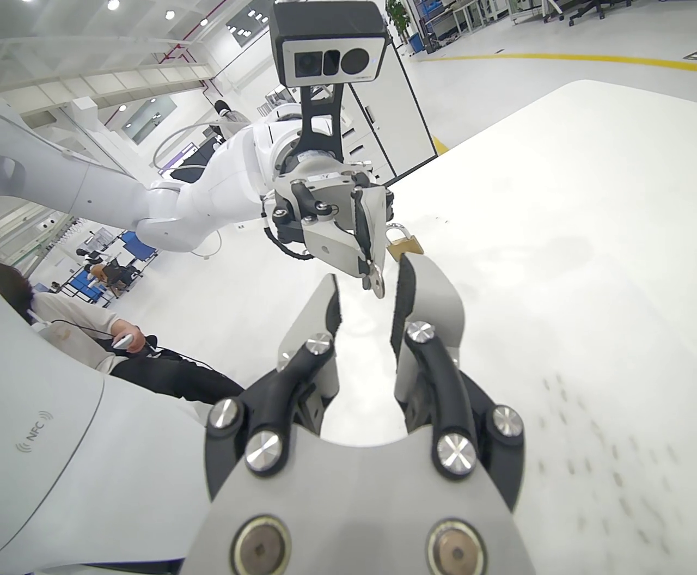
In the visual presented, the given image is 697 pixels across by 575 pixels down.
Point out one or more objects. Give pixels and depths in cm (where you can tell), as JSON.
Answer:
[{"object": "counter", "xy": [545, 216], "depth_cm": 29.3}, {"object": "key", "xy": [375, 283]}, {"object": "padlock", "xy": [404, 245]}]

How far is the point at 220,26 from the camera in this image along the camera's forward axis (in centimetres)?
483.8

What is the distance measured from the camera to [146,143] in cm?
520.7

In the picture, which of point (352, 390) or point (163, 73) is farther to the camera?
point (163, 73)

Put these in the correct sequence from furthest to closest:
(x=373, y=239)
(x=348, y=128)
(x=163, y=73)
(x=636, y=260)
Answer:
1. (x=163, y=73)
2. (x=348, y=128)
3. (x=636, y=260)
4. (x=373, y=239)

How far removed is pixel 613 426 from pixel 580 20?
4.747 metres

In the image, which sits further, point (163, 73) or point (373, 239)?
point (163, 73)

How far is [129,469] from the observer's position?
23.7cm

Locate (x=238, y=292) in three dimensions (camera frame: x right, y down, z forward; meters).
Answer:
(-1.209, 0.214, 2.684)

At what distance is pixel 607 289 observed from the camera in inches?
8.13

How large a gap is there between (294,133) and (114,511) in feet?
1.352

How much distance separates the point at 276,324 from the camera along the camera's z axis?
196.2cm

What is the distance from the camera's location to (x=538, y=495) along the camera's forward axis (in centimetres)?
14.7

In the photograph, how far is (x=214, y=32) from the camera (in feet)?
15.981

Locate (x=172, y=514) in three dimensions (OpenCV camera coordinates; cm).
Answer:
(-18.9, 25.2, 23.8)

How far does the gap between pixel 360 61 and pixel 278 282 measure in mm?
2344

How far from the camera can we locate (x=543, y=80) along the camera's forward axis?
2.166 metres

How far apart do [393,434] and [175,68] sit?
737.2cm
